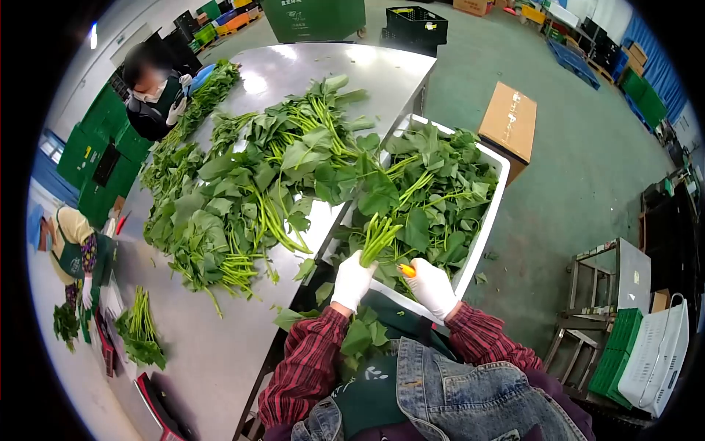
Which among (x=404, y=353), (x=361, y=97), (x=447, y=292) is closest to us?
(x=404, y=353)

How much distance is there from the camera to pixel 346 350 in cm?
33.0

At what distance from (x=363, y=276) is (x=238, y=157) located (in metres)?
0.413

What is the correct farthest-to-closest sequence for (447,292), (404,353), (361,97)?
(361,97) > (447,292) > (404,353)

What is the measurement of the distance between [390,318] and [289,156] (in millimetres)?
413

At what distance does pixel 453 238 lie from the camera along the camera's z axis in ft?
2.088

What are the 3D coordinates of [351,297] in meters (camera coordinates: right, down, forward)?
(-0.036, 0.114, 0.378)

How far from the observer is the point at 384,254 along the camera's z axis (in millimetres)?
653

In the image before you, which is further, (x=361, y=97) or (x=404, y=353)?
(x=361, y=97)

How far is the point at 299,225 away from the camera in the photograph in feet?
1.640

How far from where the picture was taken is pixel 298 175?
49.0cm

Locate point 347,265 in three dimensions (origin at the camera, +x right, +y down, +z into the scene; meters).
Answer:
(-0.047, 0.064, 0.423)

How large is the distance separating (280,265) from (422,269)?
0.313 metres

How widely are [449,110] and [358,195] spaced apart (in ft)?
4.267

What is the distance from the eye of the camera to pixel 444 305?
371 mm

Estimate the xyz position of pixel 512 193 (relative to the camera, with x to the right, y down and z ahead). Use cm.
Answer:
(88.3, -24.2, 121.2)

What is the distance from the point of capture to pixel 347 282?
15.86 inches

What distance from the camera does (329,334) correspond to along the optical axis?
321 mm

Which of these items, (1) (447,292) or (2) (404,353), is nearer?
(2) (404,353)

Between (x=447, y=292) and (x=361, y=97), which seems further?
(x=361, y=97)

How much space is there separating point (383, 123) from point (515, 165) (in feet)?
2.319

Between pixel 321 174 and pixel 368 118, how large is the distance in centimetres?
25.1

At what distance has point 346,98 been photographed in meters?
0.613
